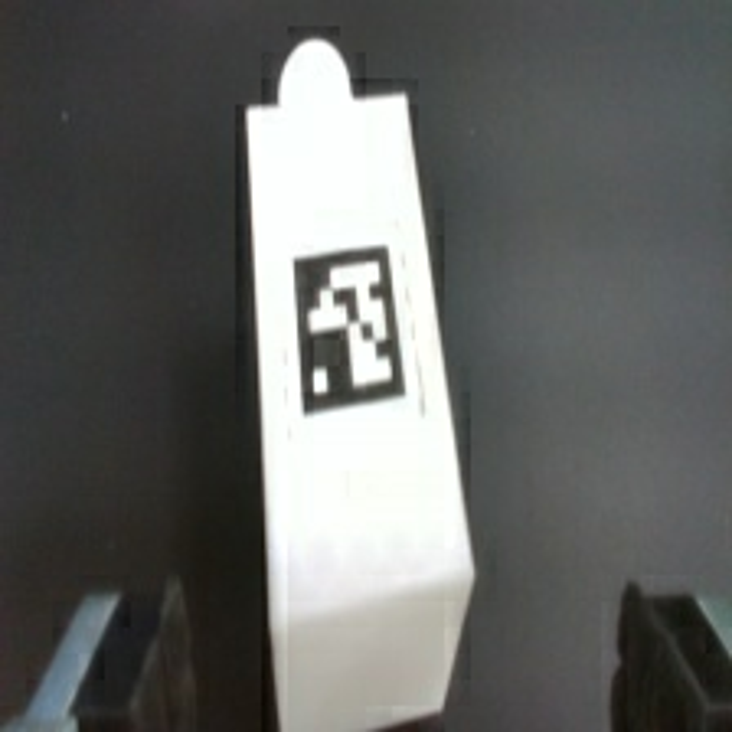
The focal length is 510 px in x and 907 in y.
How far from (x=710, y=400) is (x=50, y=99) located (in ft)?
0.646

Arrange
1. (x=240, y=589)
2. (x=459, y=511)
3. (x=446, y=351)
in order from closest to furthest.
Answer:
(x=459, y=511) → (x=240, y=589) → (x=446, y=351)

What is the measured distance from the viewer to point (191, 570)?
12.2 cm

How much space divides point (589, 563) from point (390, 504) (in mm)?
67

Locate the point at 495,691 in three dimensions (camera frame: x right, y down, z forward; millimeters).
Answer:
(29, 44, 122)

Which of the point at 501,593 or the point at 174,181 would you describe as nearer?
the point at 501,593

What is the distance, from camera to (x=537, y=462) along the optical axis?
0.452 ft

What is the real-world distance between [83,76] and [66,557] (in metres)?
0.082

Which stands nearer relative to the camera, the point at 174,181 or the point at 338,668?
the point at 338,668

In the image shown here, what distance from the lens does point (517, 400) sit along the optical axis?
5.58 inches

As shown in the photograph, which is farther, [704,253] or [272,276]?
[704,253]

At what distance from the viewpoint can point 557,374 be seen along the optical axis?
14.5 centimetres

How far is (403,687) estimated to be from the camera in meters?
0.108

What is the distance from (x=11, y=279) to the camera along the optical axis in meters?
0.136

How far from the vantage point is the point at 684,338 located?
0.152m

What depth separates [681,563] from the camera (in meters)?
0.135

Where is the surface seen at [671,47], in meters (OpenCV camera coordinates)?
(0.104, -0.061, 0.180)

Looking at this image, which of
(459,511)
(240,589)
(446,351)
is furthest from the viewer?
(446,351)

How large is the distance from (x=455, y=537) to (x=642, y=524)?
71 millimetres

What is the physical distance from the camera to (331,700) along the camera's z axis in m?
0.103

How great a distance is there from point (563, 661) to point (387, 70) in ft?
0.362

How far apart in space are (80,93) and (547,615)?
15.4 centimetres

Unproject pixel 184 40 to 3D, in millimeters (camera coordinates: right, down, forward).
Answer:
(-58, -56, 162)
